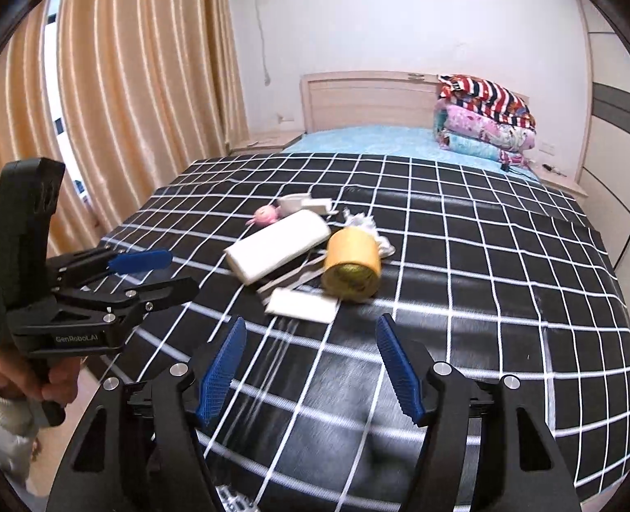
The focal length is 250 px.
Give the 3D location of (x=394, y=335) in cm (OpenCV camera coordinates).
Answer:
(3.2, 3.2, 9.6)

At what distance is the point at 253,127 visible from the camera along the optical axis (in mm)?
2063

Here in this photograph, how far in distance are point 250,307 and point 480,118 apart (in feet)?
5.03

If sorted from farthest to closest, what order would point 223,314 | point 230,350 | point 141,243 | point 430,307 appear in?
point 141,243 → point 223,314 → point 430,307 → point 230,350

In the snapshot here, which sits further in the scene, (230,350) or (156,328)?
(156,328)

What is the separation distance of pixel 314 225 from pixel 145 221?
0.34 meters

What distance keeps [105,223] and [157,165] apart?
48.7 centimetres

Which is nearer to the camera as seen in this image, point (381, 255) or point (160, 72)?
point (381, 255)

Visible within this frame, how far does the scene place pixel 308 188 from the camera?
372mm

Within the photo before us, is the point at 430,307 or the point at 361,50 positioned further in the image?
the point at 361,50

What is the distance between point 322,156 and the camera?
0.47 m

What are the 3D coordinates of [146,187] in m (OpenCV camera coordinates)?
(-1.008, -0.414, 1.216)

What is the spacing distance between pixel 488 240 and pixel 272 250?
24.0cm

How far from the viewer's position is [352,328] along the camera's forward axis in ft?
0.62

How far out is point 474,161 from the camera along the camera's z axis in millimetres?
1109

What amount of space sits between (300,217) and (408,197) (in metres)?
0.16

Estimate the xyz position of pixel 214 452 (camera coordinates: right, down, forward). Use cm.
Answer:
(-6.9, 13.4, 12.2)

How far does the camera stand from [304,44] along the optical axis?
1451mm

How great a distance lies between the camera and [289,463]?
0.12 meters

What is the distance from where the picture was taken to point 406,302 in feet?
0.66

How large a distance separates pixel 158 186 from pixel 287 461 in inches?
62.96

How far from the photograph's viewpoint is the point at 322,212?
0.30 m

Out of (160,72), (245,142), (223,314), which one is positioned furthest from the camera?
(245,142)
